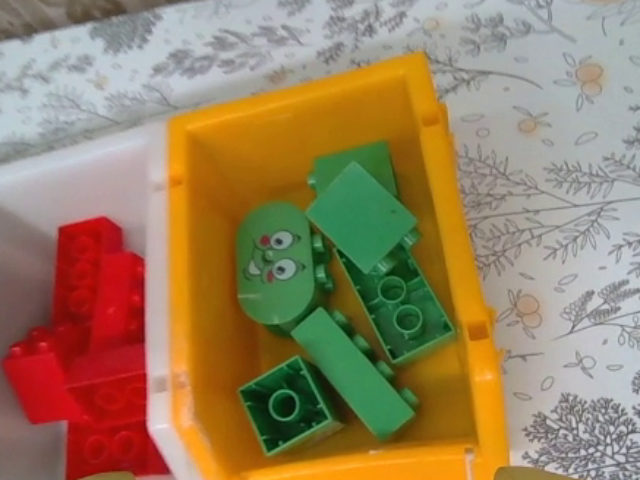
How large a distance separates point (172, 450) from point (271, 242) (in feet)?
0.352

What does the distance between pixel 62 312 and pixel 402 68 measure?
0.216 m

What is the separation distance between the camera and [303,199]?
1.014 ft

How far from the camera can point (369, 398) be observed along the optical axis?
0.239 m

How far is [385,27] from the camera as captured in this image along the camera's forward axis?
354mm

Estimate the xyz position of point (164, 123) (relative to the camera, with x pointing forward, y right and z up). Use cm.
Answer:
(26.8, -7.2, 5.4)

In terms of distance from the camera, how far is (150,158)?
26.3 cm

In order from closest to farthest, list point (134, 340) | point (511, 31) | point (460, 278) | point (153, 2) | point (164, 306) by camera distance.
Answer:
point (460, 278), point (164, 306), point (134, 340), point (511, 31), point (153, 2)

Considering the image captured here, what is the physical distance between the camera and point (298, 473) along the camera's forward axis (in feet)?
0.733

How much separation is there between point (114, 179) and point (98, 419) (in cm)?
11.9

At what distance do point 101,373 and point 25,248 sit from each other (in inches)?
4.03

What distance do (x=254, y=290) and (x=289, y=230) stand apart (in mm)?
34

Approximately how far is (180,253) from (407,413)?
4.54 inches

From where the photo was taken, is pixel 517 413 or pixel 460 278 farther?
pixel 517 413

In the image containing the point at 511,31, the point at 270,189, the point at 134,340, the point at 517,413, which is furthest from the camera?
the point at 511,31

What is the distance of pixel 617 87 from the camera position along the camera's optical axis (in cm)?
30.1

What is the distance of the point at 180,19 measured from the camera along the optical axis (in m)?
0.403

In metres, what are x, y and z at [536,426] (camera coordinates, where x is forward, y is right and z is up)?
(0.250, 0.096, -0.083)

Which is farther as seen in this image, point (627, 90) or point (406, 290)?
point (627, 90)

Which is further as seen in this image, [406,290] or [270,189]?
[270,189]

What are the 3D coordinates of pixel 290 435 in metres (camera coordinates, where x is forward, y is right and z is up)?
(0.241, -0.013, -0.084)

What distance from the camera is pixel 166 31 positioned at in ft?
1.321

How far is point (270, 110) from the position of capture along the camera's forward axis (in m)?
0.258
